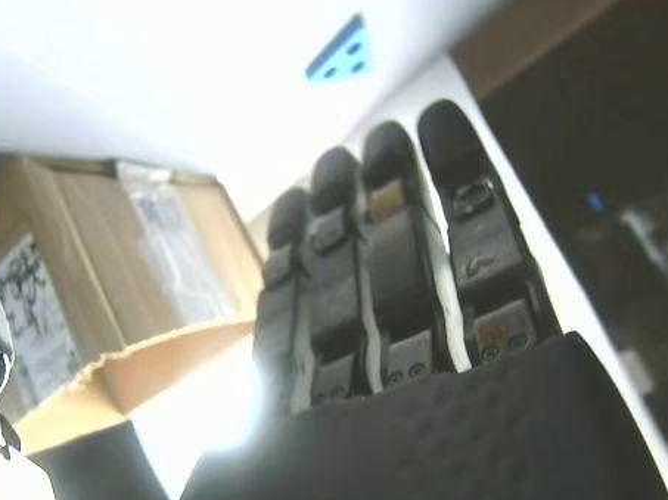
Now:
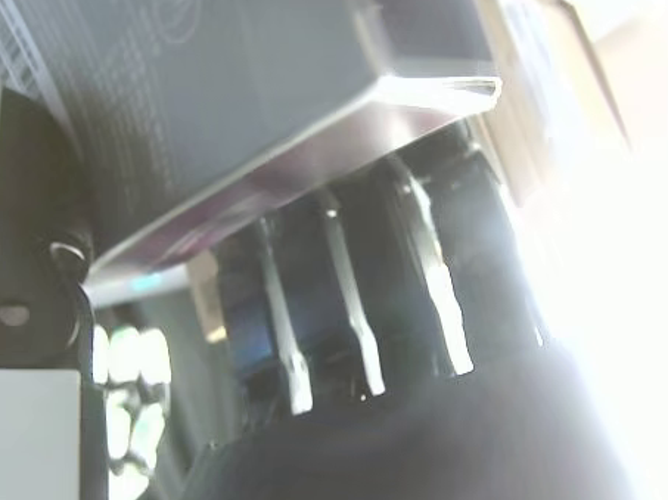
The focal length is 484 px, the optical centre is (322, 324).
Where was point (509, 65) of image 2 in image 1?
[134, 239]
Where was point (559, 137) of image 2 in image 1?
[178, 285]
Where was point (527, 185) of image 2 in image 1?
[137, 322]
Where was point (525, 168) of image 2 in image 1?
[137, 311]
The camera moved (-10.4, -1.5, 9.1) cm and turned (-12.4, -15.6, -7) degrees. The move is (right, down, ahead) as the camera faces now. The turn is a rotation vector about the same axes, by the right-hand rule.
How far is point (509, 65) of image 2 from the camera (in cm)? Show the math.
Same point in image 1: (134, 239)
Lens distortion: small
Corrected for the turn = (134, 239) rotated by (12.4, 15.6, 7) degrees = (285, 119)
Parallax in x = 285 − 509 = -224 px
Pixels from centre = 285 − 322 = -37 px
Depth = (focal length × move right − pixels from centre × move ahead) / parallax = (484 × (-10.4) − (-37) × 9.1) / (-224) = (-5033.6 − (-336.7)) / (-224) = -4696.9 / (-224) = 21.0 cm
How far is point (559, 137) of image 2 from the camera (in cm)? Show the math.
Same point in image 1: (178, 285)
Lens distortion: small
Corrected for the turn = (178, 285) rotated by (12.4, 15.6, 7) degrees = (323, 170)
Parallax in x = 323 − 559 = -236 px
Pixels from centre = 323 − 322 = 1 px
Depth = (focal length × move right − pixels from centre × move ahead) / parallax = (484 × (-10.4) − 1 × 9.1) / (-236) = (-5033.6 − 9.1) / (-236) = -5042.7 / (-236) = 21.4 cm
